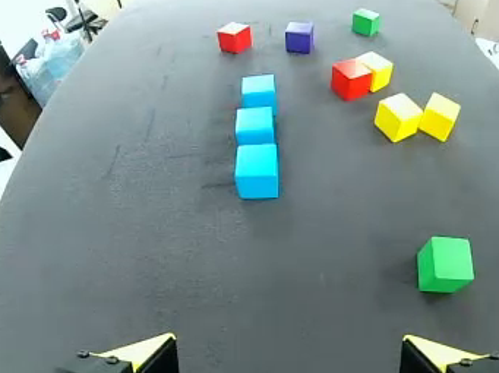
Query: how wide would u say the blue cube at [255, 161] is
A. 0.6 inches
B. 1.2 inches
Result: B. 1.2 inches
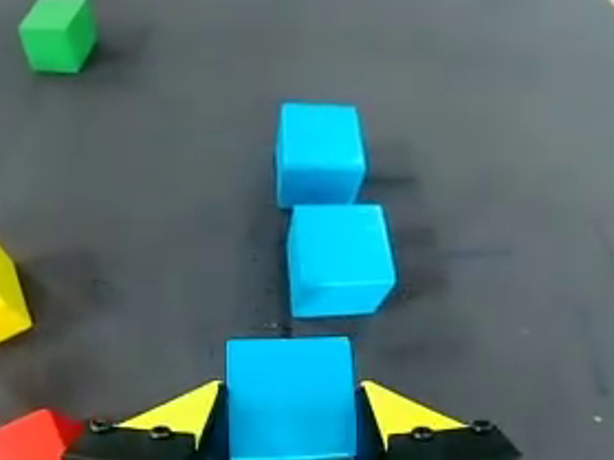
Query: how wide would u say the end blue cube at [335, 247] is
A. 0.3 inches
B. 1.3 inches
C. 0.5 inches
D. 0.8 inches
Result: B. 1.3 inches
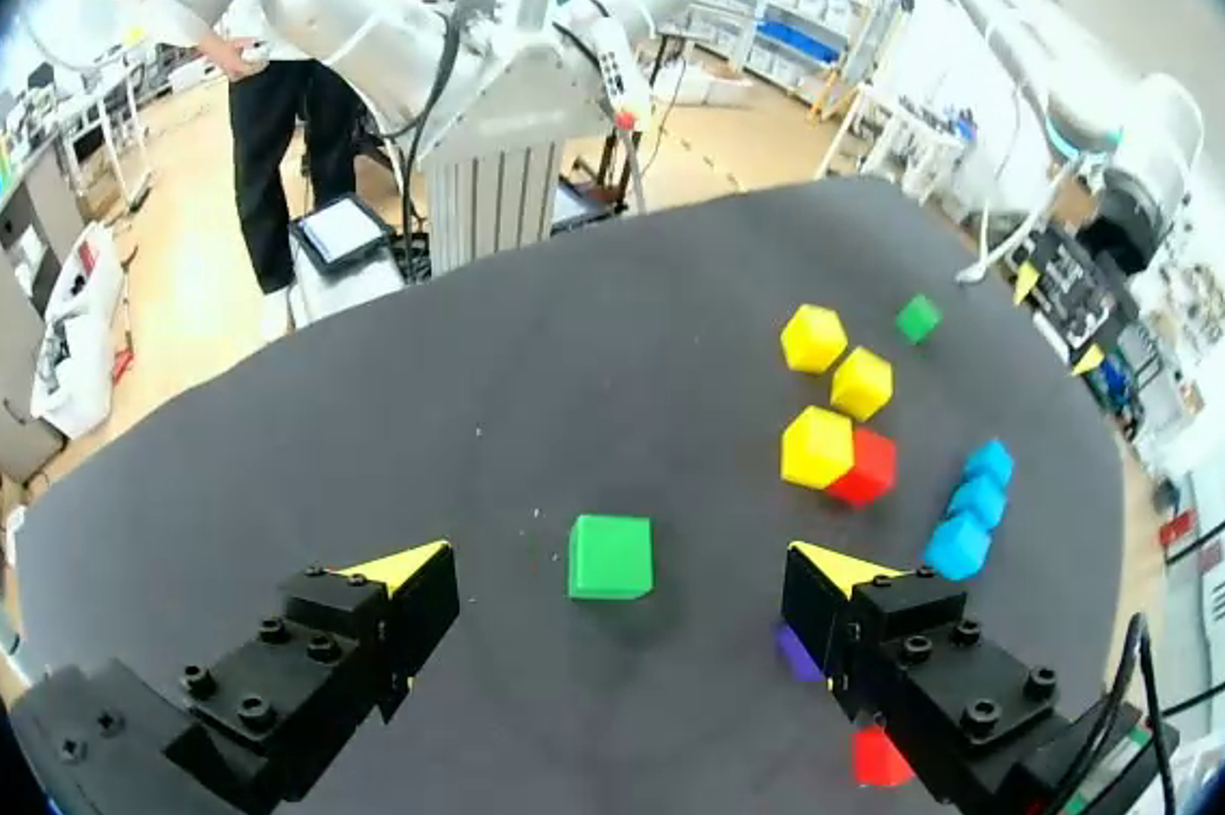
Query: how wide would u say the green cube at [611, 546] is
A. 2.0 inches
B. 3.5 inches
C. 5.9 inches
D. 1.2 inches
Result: D. 1.2 inches
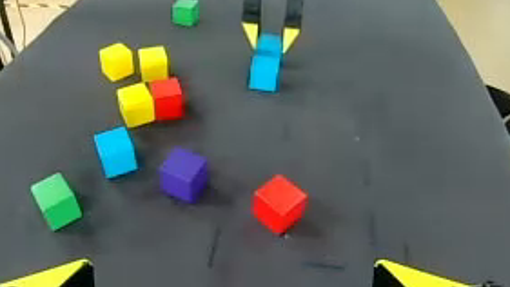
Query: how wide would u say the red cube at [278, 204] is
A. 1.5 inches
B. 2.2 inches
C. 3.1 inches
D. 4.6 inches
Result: A. 1.5 inches
